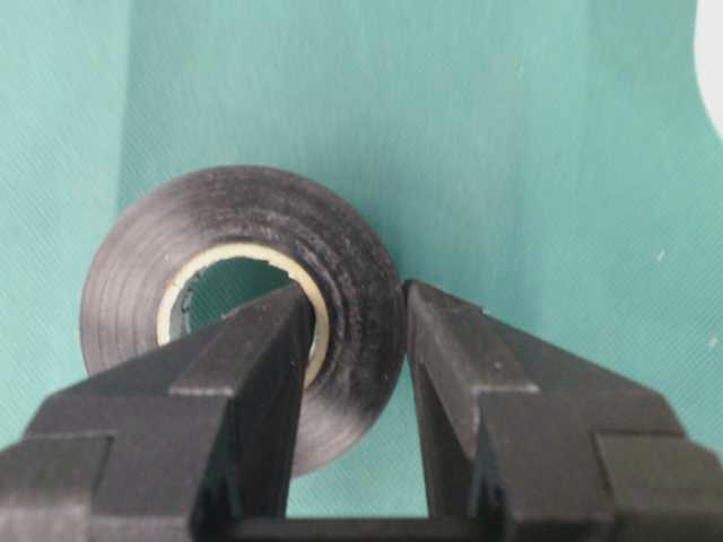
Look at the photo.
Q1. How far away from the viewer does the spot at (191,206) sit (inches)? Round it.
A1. Around 6 in.

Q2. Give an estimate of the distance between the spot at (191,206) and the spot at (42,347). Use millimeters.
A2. I get 74 mm.

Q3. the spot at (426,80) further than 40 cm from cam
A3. Nope.

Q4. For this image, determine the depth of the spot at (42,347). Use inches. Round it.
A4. Looks like 8 in.

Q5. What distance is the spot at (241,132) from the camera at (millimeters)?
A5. Around 192 mm.

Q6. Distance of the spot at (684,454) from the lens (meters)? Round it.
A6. 0.08 m, roughly.

